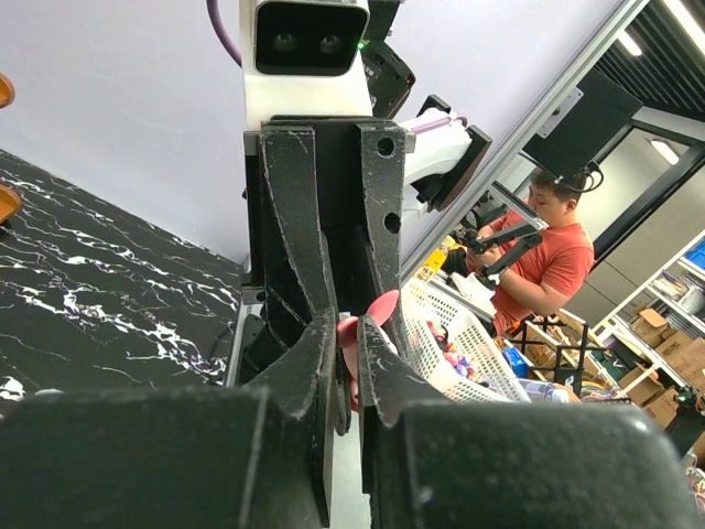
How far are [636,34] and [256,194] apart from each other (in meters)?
4.185

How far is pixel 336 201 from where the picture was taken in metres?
0.196

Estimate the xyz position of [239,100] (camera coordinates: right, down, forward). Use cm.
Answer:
(-19.4, -28.4, 72.4)

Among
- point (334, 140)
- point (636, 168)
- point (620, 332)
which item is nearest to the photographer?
point (334, 140)

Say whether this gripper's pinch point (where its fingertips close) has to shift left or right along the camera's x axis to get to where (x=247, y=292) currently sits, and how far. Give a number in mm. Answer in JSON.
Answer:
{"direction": "left", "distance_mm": 53}

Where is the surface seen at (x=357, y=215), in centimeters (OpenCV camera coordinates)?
(0.2, -2.4, 19.8)

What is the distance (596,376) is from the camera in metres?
2.836

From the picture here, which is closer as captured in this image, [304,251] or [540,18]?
[304,251]

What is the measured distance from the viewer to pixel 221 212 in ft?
2.679

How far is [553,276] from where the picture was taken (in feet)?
4.933

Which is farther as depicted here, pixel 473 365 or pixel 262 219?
pixel 473 365

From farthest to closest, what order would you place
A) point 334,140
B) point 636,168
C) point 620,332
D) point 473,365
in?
point 636,168 → point 620,332 → point 473,365 → point 334,140

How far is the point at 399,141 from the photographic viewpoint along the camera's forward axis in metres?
0.183

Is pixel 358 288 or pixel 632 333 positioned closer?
pixel 358 288

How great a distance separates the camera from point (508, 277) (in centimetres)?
156.5

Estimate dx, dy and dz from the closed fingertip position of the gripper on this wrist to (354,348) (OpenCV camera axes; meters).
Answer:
(0.002, 0.009, 0.005)

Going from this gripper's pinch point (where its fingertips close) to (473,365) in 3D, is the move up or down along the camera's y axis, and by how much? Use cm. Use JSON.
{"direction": "down", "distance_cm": 19.8}

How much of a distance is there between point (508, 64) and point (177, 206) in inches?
25.41

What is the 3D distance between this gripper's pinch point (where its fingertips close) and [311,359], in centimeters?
5.0

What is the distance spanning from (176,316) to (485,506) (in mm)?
628

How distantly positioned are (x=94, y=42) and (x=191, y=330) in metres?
0.464

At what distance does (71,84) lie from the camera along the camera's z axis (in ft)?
2.198

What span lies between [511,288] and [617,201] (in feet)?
9.963

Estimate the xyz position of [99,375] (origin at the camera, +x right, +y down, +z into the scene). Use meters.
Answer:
(-0.277, 0.116, 0.464)

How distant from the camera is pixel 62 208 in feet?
2.084

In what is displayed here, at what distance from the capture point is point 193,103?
71.3cm

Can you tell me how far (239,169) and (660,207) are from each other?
13.337 ft
